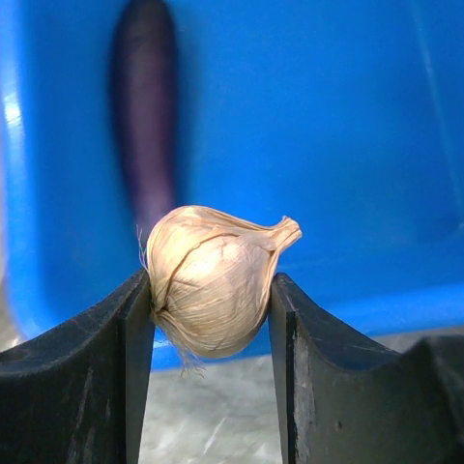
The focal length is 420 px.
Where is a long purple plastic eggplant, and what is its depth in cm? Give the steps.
Pixel: (145, 48)
Opposite edges: (113, 120), (176, 120)
Size in pixels = 176 - 113 = 63 px
Real size ≈ 4.3 cm
Distance from the camera = focal length · real size / size in pixels = 420 · 4.3 / 63 = 28.7 cm
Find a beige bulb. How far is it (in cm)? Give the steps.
Pixel: (213, 253)
Opposite edges: (208, 357), (227, 214)
Size in pixels = √((227 - 208)² + (357 - 214)²) = 144 px
Real size ≈ 4.6 cm
Distance from the camera = focal length · real size / size in pixels = 420 · 4.6 / 144 = 13.4 cm
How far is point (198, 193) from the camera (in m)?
0.315
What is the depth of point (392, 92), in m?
0.325
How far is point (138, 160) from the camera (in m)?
0.282
